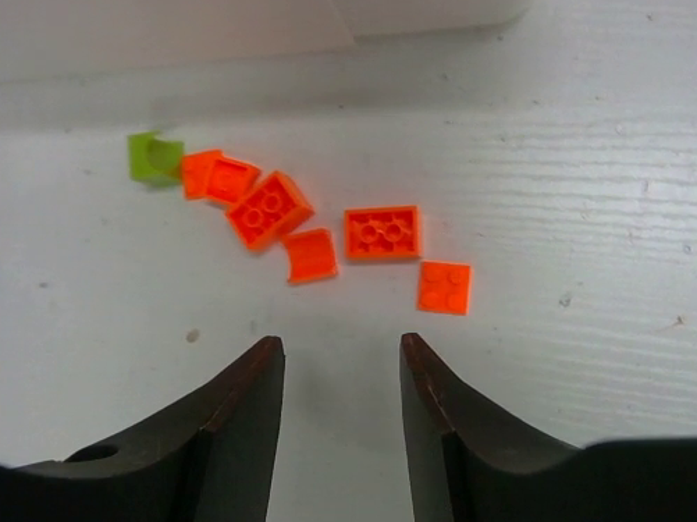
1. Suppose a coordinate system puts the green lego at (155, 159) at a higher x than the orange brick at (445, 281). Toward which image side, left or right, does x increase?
left
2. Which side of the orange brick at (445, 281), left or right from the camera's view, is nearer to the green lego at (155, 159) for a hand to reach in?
left
